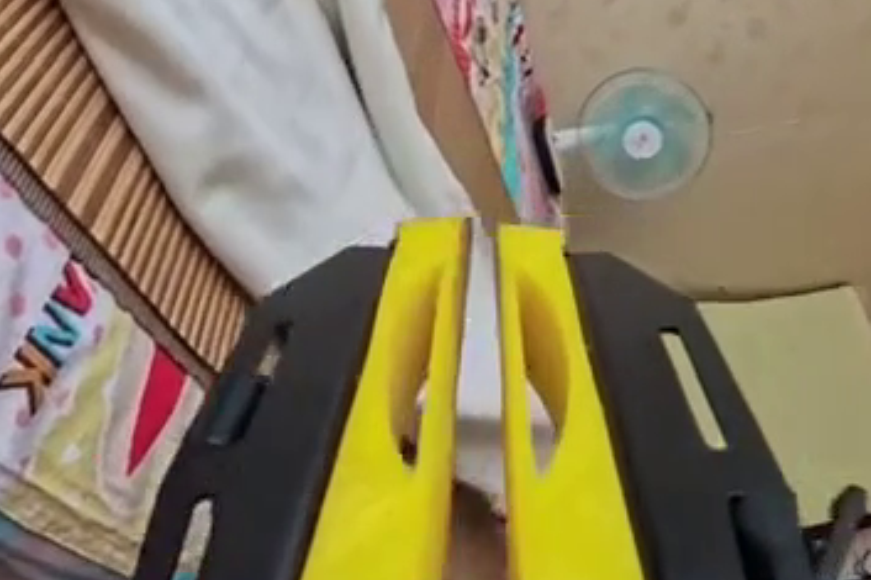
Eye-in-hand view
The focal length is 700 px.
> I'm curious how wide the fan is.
39cm
